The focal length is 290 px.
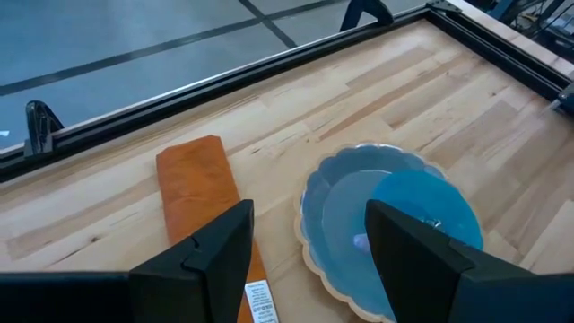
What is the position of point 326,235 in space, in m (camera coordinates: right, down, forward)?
(0.041, 0.078, 0.322)

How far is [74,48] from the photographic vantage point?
1.840 meters

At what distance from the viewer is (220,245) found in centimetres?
6.9

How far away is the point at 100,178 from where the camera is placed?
326 mm

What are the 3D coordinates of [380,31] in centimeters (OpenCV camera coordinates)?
(18.3, -26.6, 57.9)

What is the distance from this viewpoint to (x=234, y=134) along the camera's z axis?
0.388 m

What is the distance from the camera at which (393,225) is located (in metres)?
0.084

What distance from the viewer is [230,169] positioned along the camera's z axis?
0.340m

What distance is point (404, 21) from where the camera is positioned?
614mm

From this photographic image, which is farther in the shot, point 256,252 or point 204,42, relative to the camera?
point 204,42

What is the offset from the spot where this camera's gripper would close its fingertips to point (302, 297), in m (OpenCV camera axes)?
(0.003, 0.112, 0.177)

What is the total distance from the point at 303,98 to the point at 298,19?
87.96 inches

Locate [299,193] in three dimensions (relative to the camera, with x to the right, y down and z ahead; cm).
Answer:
(1.2, 3.5, 35.1)

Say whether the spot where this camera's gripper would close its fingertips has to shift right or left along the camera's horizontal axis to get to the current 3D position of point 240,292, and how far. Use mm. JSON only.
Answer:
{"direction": "left", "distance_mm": 25}

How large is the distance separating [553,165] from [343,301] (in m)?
0.409

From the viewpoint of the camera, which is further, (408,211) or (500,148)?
(500,148)

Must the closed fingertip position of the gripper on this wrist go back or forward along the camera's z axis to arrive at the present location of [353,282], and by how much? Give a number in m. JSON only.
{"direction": "forward", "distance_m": 0.185}

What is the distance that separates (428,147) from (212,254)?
427 millimetres

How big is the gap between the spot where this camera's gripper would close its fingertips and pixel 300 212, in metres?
0.222

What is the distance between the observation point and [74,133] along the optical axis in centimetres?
33.7

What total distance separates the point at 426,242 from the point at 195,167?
28.8 cm

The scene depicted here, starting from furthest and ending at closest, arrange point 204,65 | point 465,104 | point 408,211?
point 204,65 → point 465,104 → point 408,211

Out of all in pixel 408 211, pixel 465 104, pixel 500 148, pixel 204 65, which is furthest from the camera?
pixel 204 65

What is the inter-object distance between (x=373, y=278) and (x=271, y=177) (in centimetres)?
16.1

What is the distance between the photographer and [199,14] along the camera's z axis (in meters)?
2.238

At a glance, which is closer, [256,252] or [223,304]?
[223,304]

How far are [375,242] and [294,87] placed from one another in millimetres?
389
